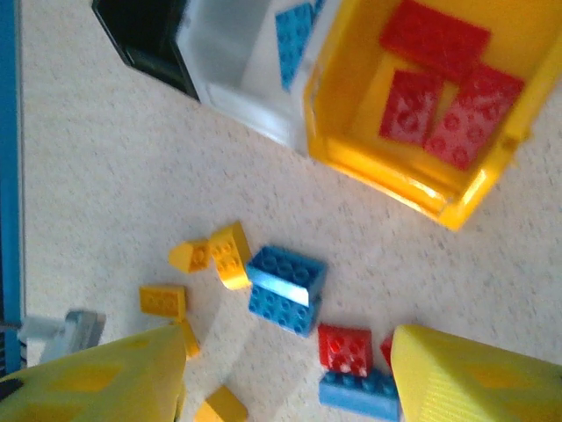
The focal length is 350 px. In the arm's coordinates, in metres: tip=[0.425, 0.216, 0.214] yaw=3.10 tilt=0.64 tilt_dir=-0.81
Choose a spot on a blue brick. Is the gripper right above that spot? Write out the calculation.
Blue brick: at (293, 276)
Where the gripper would land: (407, 250)
Gap right in the picture: about -0.088 m
Gap up in the picture: about -0.024 m
Picture right, in the arm's axes = (cos(yaw), sin(yaw)) = (cos(3.10), sin(3.10)) = (-0.999, 0.042)
Picture up, in the arm's axes = (-sin(yaw), cos(yaw)) = (-0.042, -0.999)
Move = gap right * picture right + gap up * picture up = -0.088 * (-0.999, 0.042) + (-0.024) * (-0.042, -0.999) = (0.089, 0.020) m
Target = tip + move = (0.425, 0.216) + (0.089, 0.020) = (0.514, 0.236) m
Distance to move = sqrt(0.089^2 + 0.020^2) = 0.091 m
Lined up (within 0.02 m)? 0.091 >= 0.02, so no
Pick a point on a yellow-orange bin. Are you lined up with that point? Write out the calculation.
Yellow-orange bin: at (348, 88)
Where the gripper would land: (407, 250)
Gap right in the picture: about -0.033 m
Gap up in the picture: about 0.119 m
Picture right, in the arm's axes = (cos(yaw), sin(yaw)) = (cos(3.10), sin(3.10)) = (-0.999, 0.042)
Picture up, in the arm's axes = (-sin(yaw), cos(yaw)) = (-0.042, -0.999)
Move = gap right * picture right + gap up * picture up = -0.033 * (-0.999, 0.042) + 0.119 * (-0.042, -0.999) = (0.028, -0.120) m
Target = tip + move = (0.425, 0.216) + (0.028, -0.120) = (0.453, 0.096) m
Distance to move = sqrt(0.028^2 + (-0.120)^2) = 0.123 m
Lined up (within 0.02 m)? 0.123 >= 0.02, so no
